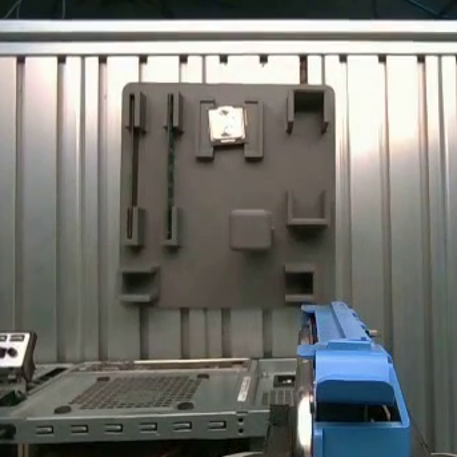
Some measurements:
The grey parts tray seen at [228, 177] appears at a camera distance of 51.0 centimetres.
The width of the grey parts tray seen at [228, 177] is 20.3 centimetres.
